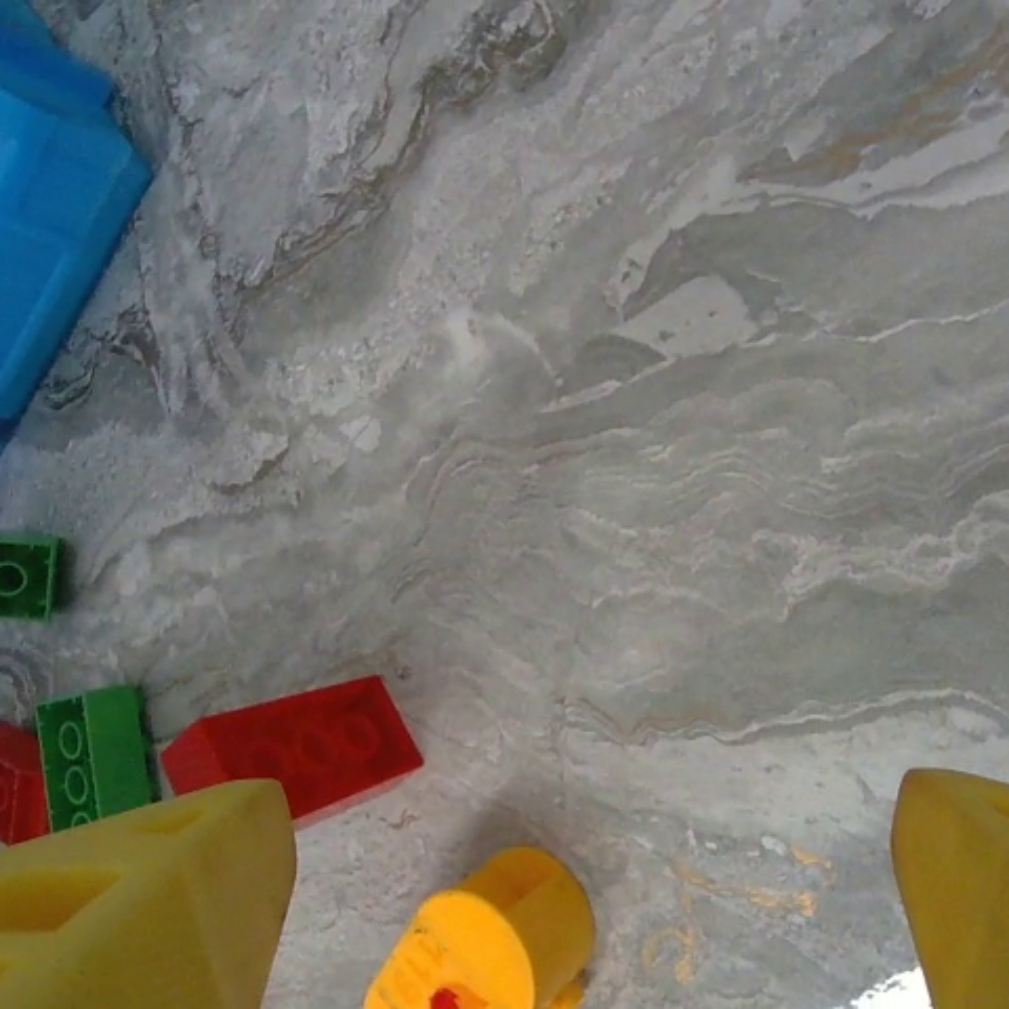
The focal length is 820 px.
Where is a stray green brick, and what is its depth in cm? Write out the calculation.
Pixel: (93, 745)
Opposite edges: (43, 765), (149, 748)
Size in the image = √((149 - 43)² + (765 - 748)²) = 107 px
Physical size ≈ 3.8 cm
Distance = focal length × physical size / size in the image = 820 × 3.8 / 107 = 29.1 cm
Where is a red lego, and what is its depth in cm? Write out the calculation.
Pixel: (337, 740)
Opposite edges: (175, 789), (407, 731)
Size in the image = √((407 - 175)² + (789 - 731)²) = 239 px
Physical size ≈ 6.5 cm
Distance = focal length × physical size / size in the image = 820 × 6.5 / 239 = 22.3 cm
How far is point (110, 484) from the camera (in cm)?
31.7
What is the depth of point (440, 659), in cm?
24.2
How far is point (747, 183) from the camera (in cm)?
20.0
